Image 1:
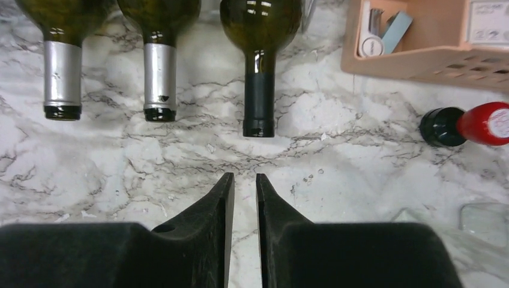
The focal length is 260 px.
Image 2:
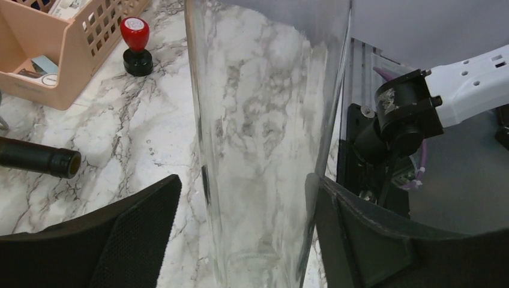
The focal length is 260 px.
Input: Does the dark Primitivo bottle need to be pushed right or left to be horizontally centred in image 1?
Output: Right
